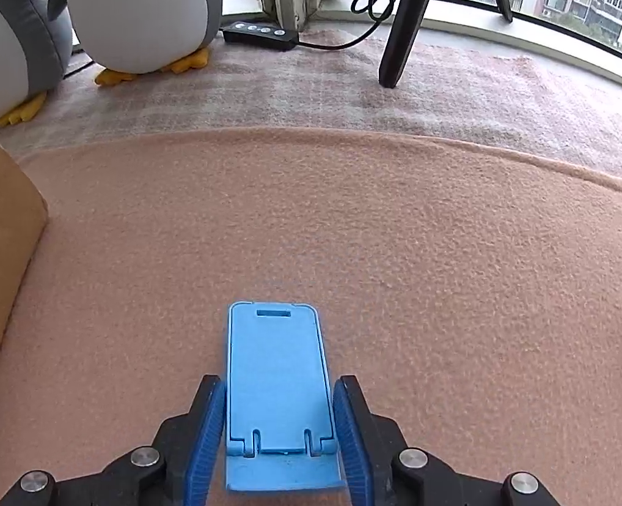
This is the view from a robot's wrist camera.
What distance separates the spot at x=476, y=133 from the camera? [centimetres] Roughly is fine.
22 centimetres.
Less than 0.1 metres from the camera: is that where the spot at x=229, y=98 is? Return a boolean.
False
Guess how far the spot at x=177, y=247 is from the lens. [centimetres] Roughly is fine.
18 centimetres.
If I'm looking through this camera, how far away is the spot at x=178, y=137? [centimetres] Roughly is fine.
22 centimetres.
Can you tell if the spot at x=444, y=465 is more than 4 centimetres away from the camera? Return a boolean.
True
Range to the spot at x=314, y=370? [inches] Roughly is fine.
5 inches.
